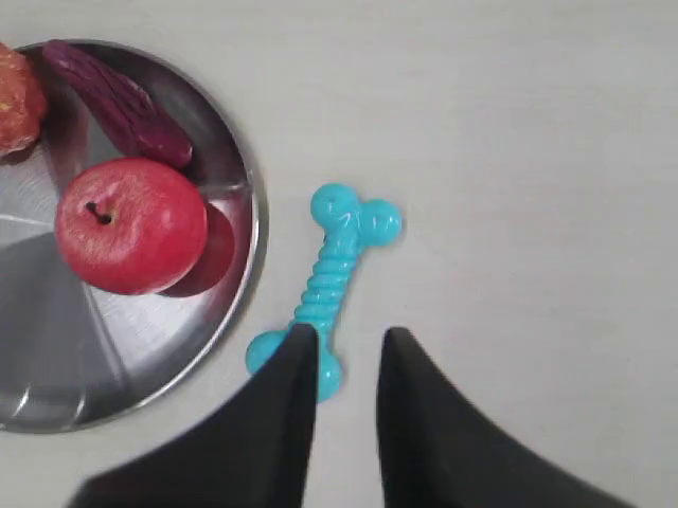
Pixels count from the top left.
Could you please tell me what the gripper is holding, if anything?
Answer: It doesn't appear to be holding anything.
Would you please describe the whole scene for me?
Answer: A turquoise bone-shaped toy lies on a pale surface, with the dark fingers of a gripper reaching in from the bottom of the view. To the left is a round, shiny metal plate holding a red apple, a long dark purple item and a lumpy orange-red item that is partly cut off. The right side of the surface is empty.
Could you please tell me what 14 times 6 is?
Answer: 84
Kindly provide the distance between the steel plate at (202, 329) and the red apple at (132, 224). [cm] Reply in plain English.
Answer: Around 8.8 centimetres, point to point.
Tell me the distance from the viewpoint to the steel plate at (202, 329). [cm] Reply in plain English.
Answer: Somewhere near 33.8 centimetres.
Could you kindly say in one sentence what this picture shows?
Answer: It shows a gripper above a pale surface with a turquoise toy bone next to a metal plate of food-like items, including a red apple.
